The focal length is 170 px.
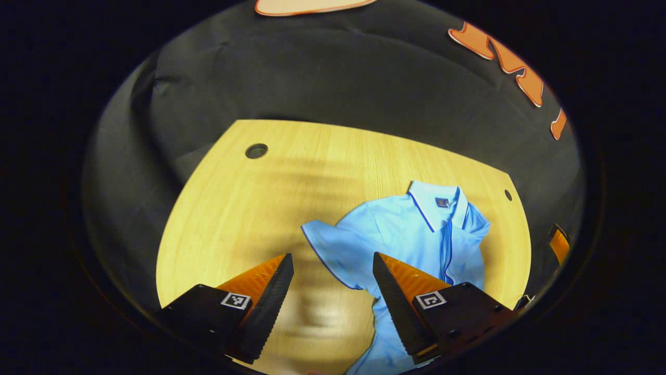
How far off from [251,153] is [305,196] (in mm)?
192

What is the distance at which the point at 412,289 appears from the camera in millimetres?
79

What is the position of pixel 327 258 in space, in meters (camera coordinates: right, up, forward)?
(-0.010, -0.117, 0.241)

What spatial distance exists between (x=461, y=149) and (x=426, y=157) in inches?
7.33

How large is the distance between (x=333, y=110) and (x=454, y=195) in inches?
15.00

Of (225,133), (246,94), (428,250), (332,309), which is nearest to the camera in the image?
(332,309)

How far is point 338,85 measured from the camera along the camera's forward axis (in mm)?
300

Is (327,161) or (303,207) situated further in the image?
(327,161)

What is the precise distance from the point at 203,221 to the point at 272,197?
0.522 feet

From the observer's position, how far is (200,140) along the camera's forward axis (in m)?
0.378

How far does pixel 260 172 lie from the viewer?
32.7 cm

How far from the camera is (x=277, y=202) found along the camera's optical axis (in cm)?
29.1

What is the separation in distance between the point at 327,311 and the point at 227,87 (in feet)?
1.962

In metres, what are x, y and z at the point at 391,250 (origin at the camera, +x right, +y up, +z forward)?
(0.099, -0.114, 0.256)

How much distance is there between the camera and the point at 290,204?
0.958ft

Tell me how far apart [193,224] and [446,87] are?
65.3cm

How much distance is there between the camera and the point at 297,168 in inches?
13.47

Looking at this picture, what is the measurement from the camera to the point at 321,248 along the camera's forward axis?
0.250 m

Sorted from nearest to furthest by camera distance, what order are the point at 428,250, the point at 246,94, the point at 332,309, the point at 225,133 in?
the point at 332,309, the point at 428,250, the point at 246,94, the point at 225,133

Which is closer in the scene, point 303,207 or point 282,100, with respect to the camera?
point 303,207

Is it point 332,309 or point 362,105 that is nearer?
point 332,309

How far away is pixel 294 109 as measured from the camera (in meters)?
0.376

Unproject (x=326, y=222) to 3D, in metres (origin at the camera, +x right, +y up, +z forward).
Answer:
(-0.012, -0.059, 0.279)
